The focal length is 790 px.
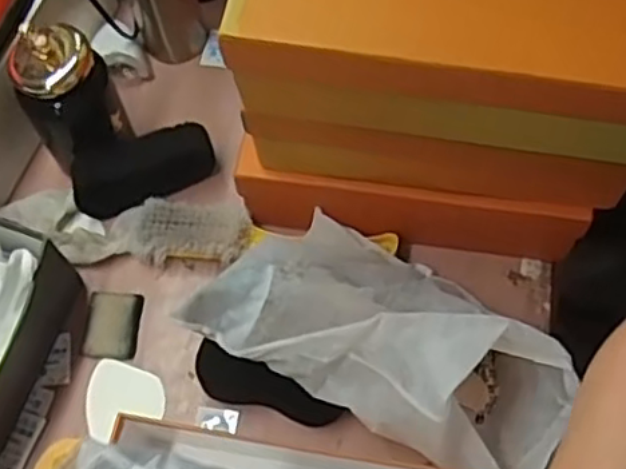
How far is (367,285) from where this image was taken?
62.4 centimetres

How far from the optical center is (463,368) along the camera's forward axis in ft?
1.797

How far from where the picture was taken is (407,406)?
565 millimetres

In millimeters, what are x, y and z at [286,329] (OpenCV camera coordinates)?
(-20, 72, 603)

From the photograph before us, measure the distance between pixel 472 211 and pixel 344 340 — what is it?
0.499 ft

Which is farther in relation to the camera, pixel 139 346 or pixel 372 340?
pixel 139 346

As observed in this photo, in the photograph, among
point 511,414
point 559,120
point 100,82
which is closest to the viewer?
point 559,120

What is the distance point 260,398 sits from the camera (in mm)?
652

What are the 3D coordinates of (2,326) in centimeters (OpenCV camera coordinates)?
(-24.4, 7.2, 62.8)

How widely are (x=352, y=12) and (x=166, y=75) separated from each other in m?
0.244

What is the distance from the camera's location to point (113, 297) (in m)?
0.694

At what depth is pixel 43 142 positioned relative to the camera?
71.6 centimetres

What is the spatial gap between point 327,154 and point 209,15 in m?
0.284

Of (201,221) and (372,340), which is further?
(201,221)

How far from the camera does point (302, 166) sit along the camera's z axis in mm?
634

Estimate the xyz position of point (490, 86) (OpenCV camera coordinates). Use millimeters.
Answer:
(105, -88, 470)

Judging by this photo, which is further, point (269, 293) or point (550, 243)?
point (550, 243)

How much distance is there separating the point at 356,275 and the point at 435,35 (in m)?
0.211

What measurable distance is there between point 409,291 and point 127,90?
0.361m

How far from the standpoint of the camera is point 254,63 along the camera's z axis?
0.502m

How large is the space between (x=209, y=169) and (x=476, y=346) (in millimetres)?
315

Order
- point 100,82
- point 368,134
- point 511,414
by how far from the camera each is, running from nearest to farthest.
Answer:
point 368,134 < point 511,414 < point 100,82

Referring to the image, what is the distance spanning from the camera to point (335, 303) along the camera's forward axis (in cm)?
59.8
